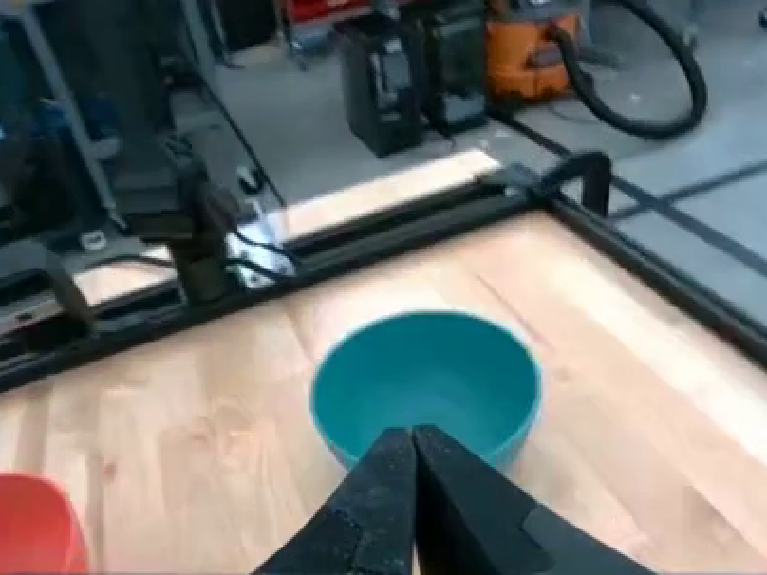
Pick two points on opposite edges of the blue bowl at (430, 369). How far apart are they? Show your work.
Physical size ≈ 14.5 cm
Opposite edges: (312, 387), (540, 390)
Size in pixels = √((540 − 312)² + (390 − 387)²) = 228 px
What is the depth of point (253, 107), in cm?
365.0
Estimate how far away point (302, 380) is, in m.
0.519
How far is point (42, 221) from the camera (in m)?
2.616
